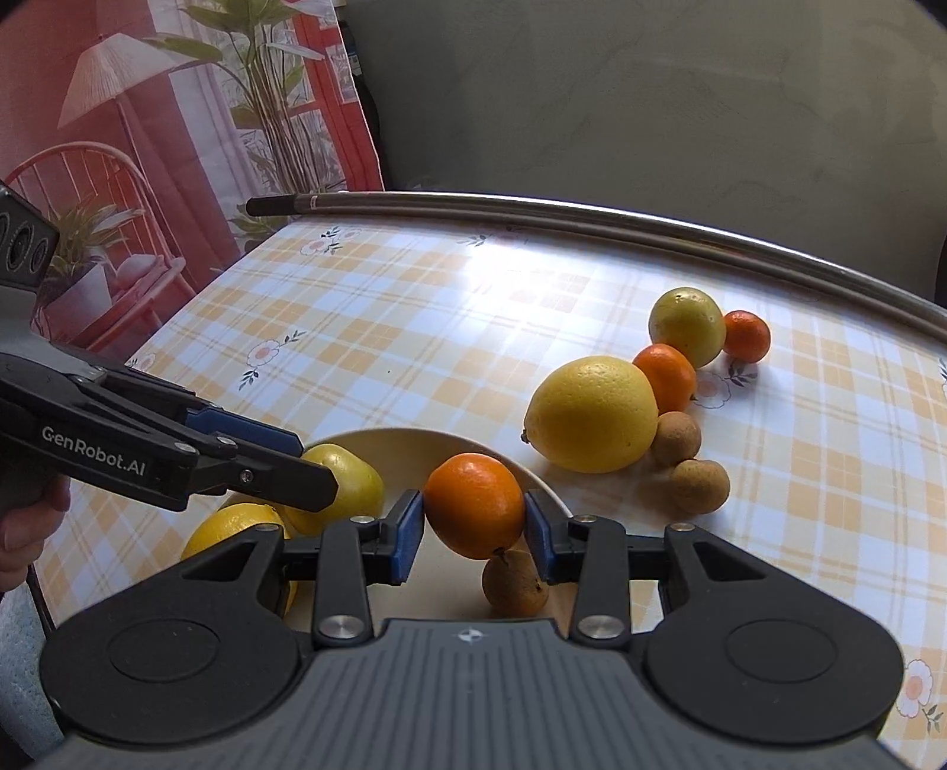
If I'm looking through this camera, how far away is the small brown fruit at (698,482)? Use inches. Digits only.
6.9
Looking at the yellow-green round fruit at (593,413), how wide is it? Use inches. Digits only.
2.3
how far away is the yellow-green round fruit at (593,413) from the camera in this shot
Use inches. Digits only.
7.1
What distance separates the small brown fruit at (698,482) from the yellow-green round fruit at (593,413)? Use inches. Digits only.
2.3
